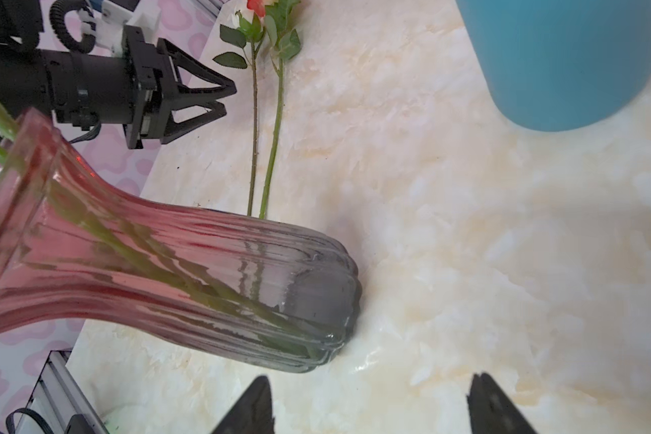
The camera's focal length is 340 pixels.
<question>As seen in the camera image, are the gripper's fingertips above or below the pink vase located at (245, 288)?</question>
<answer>below</answer>
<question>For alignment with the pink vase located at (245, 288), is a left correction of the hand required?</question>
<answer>yes</answer>
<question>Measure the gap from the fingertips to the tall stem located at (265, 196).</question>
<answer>0.328 m</answer>
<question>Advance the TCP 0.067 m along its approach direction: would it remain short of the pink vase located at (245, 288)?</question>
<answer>yes</answer>
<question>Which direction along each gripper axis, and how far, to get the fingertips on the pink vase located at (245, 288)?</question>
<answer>left: 0.072 m, down: 0.049 m and forward: 0.100 m</answer>
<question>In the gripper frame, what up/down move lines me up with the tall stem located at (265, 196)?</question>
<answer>down: 0.086 m</answer>
